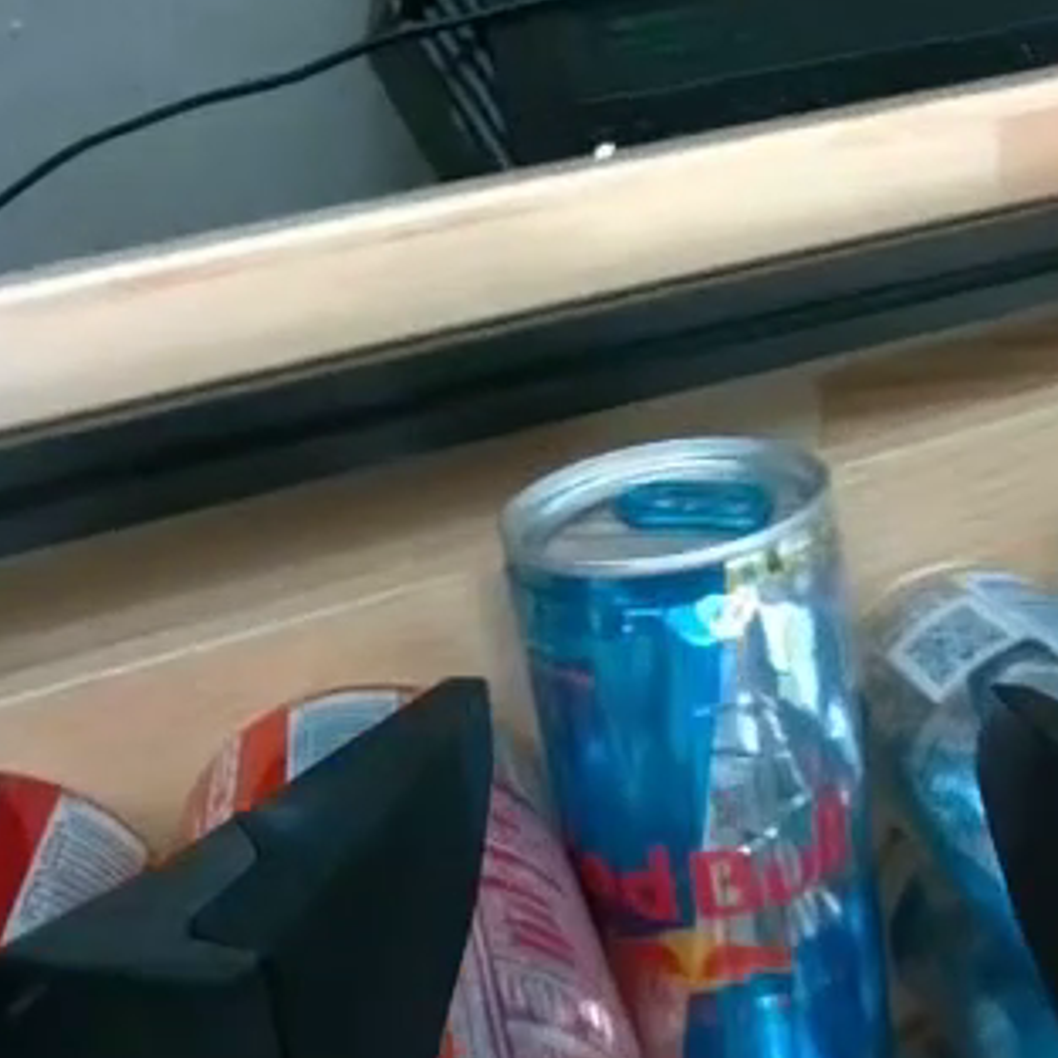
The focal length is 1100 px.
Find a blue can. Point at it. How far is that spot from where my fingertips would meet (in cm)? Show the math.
Where the fingertips would meet: at (740, 729), depth: about 11.0 cm
Blue can: at (681, 762), depth: about 16.0 cm
Forward = object depth - fingertip depth = 16.0 - 11.0 = 5.0 cm
Right of the fingertips: about -0.4 cm
Down from the fingertips: about 1.4 cm
Straight-line distance = sqrt(forward^2 + right^2 + down^2) = sqrt(5.0^2 + (-0.4)^2 + 1.4^2) = 5.2 cm
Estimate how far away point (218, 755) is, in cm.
18.3
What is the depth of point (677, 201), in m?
0.222
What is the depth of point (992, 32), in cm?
57.4
